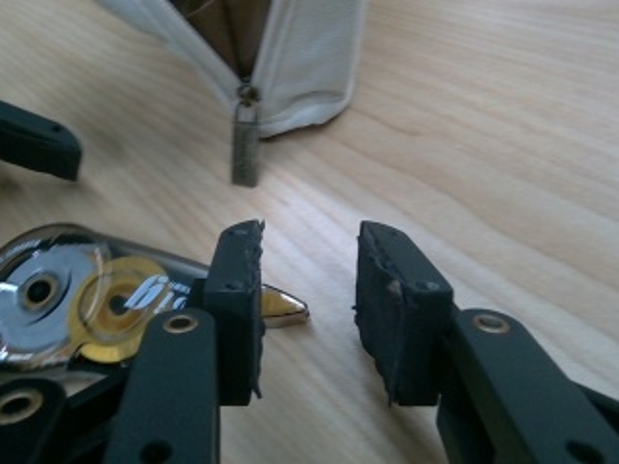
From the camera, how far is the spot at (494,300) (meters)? Its depth is about 0.111 m.
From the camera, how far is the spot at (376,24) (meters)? Its depth is about 0.184 m.
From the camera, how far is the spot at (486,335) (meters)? Its depth is about 0.068 m.
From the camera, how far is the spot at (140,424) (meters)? Its depth is about 0.048 m.
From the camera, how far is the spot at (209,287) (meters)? Its depth is about 0.069 m.
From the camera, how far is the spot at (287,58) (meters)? Its depth is about 0.126 m.
